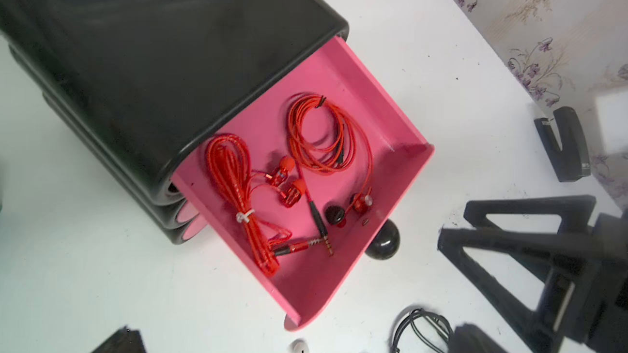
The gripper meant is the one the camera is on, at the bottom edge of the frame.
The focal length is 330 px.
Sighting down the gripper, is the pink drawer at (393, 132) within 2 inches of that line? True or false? False
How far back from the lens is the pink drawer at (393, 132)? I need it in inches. Roughly 11.1 inches
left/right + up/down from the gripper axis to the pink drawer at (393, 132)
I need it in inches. Right: 3.2 inches and down: 0.8 inches
